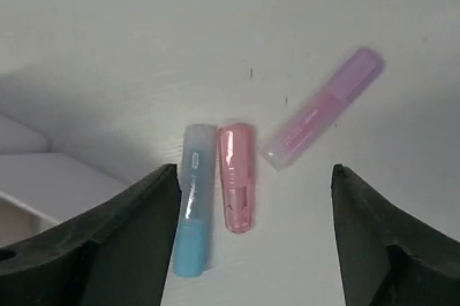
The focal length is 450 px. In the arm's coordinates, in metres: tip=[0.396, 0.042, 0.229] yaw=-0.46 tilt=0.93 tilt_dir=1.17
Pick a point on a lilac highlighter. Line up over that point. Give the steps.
Lilac highlighter: at (322, 108)
Where the gripper would land: (286, 157)
Error right in the image ≈ 0.028 m
Error up in the image ≈ 0.038 m
Image right, in the arm's axes = (cos(yaw), sin(yaw)) = (cos(-0.46), sin(-0.46)) = (0.896, -0.444)
Image up, in the arm's axes = (-sin(yaw), cos(yaw)) = (0.444, 0.896)
Move = error right * image right + error up * image up = 0.028 * (0.896, -0.444) + 0.038 * (0.444, 0.896) = (0.042, 0.022) m
New position = tip + move = (0.396, 0.042) + (0.042, 0.022) = (0.438, 0.064) m
Distance to move = sqrt(0.042^2 + 0.022^2) = 0.047 m
Lined up to begin with (within 0.02 m)? 0.047 >= 0.02, so no
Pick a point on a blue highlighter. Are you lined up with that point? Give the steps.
Blue highlighter: at (195, 197)
Where the gripper would land: (286, 157)
Error right in the image ≈ -0.070 m
Error up in the image ≈ -0.030 m
Image right, in the arm's axes = (cos(yaw), sin(yaw)) = (cos(-0.46), sin(-0.46)) = (0.896, -0.444)
Image up, in the arm's axes = (-sin(yaw), cos(yaw)) = (0.444, 0.896)
Move = error right * image right + error up * image up = -0.070 * (0.896, -0.444) + (-0.030) * (0.444, 0.896) = (-0.076, 0.004) m
New position = tip + move = (0.396, 0.042) + (-0.076, 0.004) = (0.320, 0.046) m
Distance to move = sqrt((-0.076)^2 + 0.004^2) = 0.076 m
Lined up (within 0.02 m)? 0.076 >= 0.02, so no
